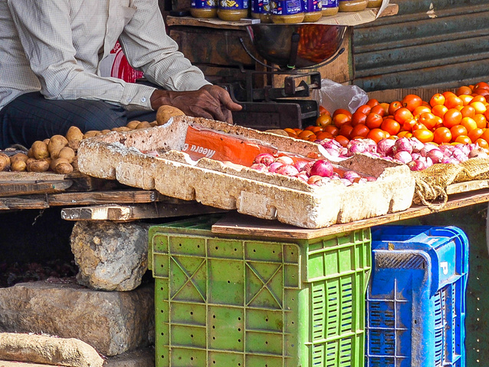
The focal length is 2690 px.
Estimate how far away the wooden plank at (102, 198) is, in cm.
864.8
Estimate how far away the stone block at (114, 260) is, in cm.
875.0
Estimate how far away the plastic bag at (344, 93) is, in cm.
1225.8
